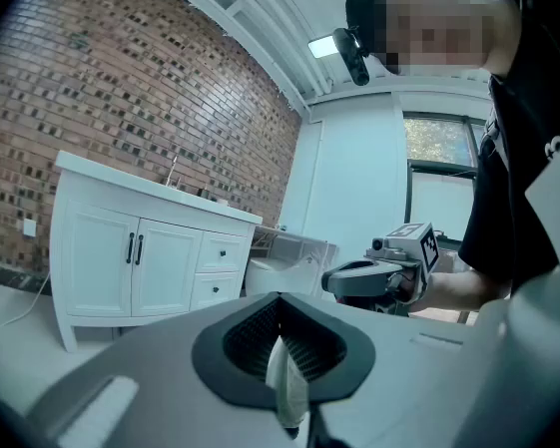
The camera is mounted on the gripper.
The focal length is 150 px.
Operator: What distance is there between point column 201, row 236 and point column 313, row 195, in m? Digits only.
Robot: 1.392
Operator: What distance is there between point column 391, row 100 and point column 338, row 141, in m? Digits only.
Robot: 0.951
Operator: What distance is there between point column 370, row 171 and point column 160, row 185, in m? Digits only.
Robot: 1.764
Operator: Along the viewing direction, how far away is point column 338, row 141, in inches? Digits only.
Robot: 66.2
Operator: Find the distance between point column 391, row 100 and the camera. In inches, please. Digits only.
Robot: 51.8
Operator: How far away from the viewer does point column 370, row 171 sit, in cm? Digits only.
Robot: 141.8
